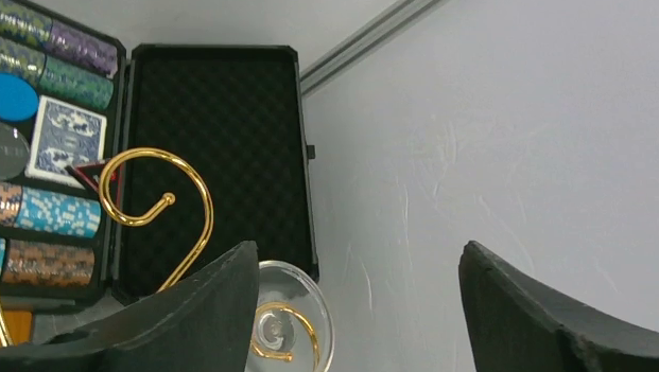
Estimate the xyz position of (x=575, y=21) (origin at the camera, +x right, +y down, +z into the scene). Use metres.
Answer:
(0.265, -0.177, 0.475)

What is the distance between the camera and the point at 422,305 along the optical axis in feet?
1.723

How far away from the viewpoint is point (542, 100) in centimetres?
48.1

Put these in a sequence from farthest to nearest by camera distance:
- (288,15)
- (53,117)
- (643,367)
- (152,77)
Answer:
(288,15) → (152,77) → (53,117) → (643,367)

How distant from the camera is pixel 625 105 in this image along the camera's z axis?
1.374ft

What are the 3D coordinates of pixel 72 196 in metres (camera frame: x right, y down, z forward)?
(-0.253, 0.011, 0.472)

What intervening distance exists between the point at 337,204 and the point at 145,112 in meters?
0.276

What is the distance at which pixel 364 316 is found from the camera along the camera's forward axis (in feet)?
1.907

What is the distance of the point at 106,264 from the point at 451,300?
14.32 inches

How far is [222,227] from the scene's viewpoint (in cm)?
53.0

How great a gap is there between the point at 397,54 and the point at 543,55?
21.8cm

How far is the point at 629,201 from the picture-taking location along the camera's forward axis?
0.397 metres

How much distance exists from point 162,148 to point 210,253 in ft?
0.470

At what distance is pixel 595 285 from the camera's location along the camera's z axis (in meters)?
0.400

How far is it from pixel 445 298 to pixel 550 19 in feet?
1.096

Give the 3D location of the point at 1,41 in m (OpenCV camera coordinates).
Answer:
(-0.321, -0.141, 0.476)

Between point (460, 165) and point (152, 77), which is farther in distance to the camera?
point (152, 77)

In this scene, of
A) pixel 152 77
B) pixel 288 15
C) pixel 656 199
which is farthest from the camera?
pixel 288 15

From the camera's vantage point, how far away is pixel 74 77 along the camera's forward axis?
0.518 m

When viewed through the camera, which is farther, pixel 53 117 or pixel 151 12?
pixel 151 12

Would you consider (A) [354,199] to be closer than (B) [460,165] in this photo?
No

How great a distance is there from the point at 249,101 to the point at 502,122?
315mm

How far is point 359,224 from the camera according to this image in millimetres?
626
